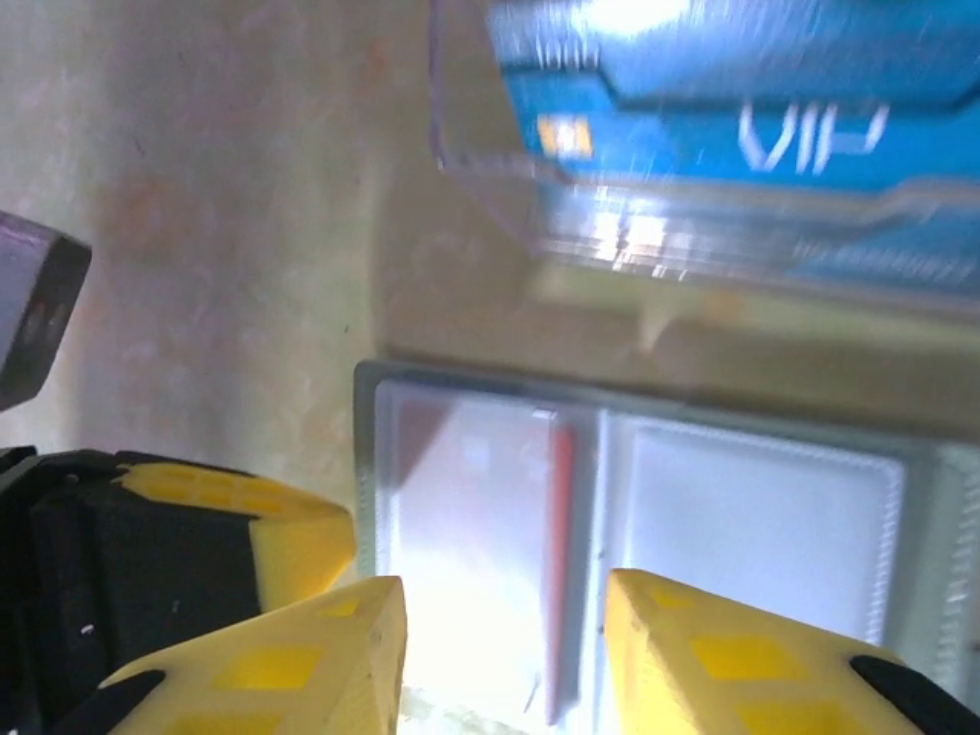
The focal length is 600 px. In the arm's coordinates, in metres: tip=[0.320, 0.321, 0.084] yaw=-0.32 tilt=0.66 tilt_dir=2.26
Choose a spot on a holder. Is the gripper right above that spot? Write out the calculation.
Holder: pixel (766, 522)
Going straight down, the gripper lands at: (639, 497)
Offset right in the picture ≈ 0.028 m
Offset up in the picture ≈ -0.002 m
Picture right, in the arm's axes = (cos(yaw), sin(yaw)) = (cos(-0.32), sin(-0.32)) = (0.949, -0.315)
Picture up, in the arm's axes = (-sin(yaw), cos(yaw)) = (0.315, 0.949)
Move = offset right × picture right + offset up × picture up = 0.028 × (0.949, -0.315) + (-0.002) × (0.315, 0.949) = (0.026, -0.011) m
New position = tip + move = (0.320, 0.321) + (0.026, -0.011) = (0.346, 0.310) m
Length of the move = √(0.026² + (-0.011)²) = 0.028 m
Lined up (within 0.02 m)? 0.028 ≥ 0.02, so no
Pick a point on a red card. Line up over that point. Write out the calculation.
Red card: pixel (559, 522)
Going straight down, the gripper lands at: (639, 497)
Offset right in the picture ≈ -0.021 m
Offset up in the picture ≈ -0.010 m
Picture right, in the arm's axes = (cos(yaw), sin(yaw)) = (cos(-0.32), sin(-0.32)) = (0.949, -0.315)
Picture up, in the arm's axes = (-sin(yaw), cos(yaw)) = (0.315, 0.949)
Move = offset right × picture right + offset up × picture up = -0.021 × (0.949, -0.315) + (-0.010) × (0.315, 0.949) = (-0.023, -0.003) m
New position = tip + move = (0.320, 0.321) + (-0.023, -0.003) = (0.297, 0.318) m
Length of the move = √((-0.023)² + (-0.003)²) = 0.023 m
Already lined up (within 0.02 m)? 0.023 ≥ 0.02, so no
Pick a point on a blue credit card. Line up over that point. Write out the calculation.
Blue credit card: pixel (689, 130)
Going straight down, the gripper lands at: (639, 497)
Offset right in the picture ≈ 0.019 m
Offset up in the picture ≈ 0.075 m
Picture right, in the arm's axes = (cos(yaw), sin(yaw)) = (cos(-0.32), sin(-0.32)) = (0.949, -0.315)
Picture up, in the arm's axes = (-sin(yaw), cos(yaw)) = (0.315, 0.949)
Move = offset right × picture right + offset up × picture up = 0.019 × (0.949, -0.315) + 0.075 × (0.315, 0.949) = (0.042, 0.065) m
New position = tip + move = (0.320, 0.321) + (0.042, 0.065) = (0.362, 0.386) m
Length of the move = √(0.042² + 0.065²) = 0.077 m
Already lined up (within 0.02 m)? 0.077 ≥ 0.02, so no
